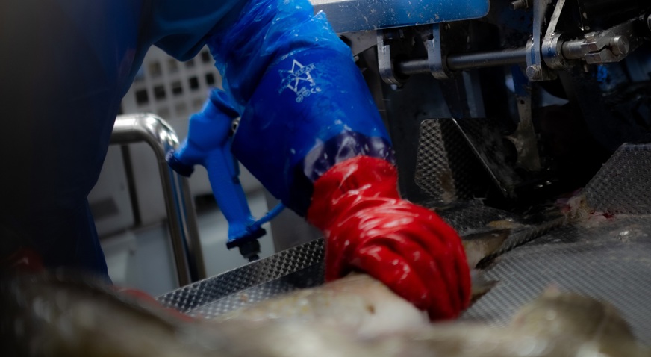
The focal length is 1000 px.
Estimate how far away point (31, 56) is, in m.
1.15
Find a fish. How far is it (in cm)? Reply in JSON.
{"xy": [365, 299], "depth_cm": 96.4}
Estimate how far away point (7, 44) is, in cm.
113.5
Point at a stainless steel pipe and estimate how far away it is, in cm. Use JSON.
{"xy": [170, 190], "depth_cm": 179.7}
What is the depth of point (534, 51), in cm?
125.5
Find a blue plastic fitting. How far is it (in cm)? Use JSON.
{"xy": [221, 169], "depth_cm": 157.8}
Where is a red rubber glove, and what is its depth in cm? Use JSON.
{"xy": [389, 237], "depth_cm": 101.6}
